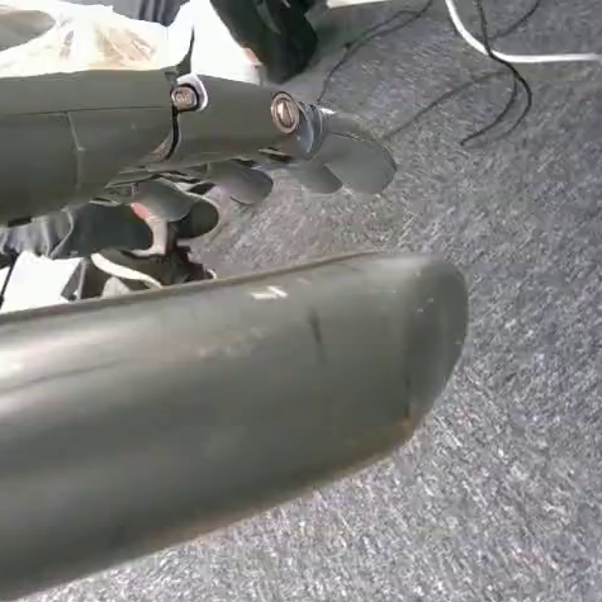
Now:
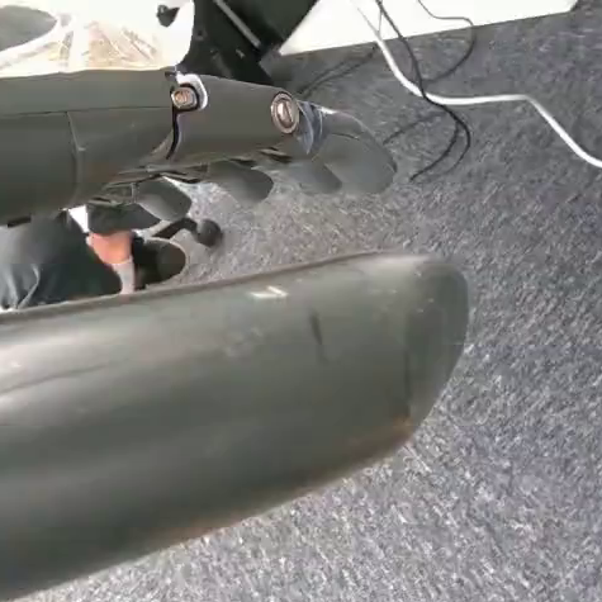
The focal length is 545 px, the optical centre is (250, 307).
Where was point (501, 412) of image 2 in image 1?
[540, 391]
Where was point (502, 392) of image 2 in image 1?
[544, 370]
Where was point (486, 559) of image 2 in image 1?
[513, 538]
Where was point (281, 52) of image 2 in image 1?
[330, 5]
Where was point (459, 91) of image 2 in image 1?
[522, 50]
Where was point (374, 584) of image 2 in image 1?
[395, 554]
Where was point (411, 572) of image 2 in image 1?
[434, 544]
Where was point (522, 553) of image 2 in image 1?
[553, 535]
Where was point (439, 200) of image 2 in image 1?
[489, 167]
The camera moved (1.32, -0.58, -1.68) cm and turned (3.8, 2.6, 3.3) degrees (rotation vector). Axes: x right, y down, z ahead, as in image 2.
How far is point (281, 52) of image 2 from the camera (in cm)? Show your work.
Same point in image 1: (330, 5)
Lens distortion: small
With the camera's turn undone = (330, 5) rotated by (-3.8, -2.6, -3.3) degrees = (287, 49)
Parallax in x = 287 - 281 = 6 px, too small to triangulate
Depth by eye ≈ 149.4 cm
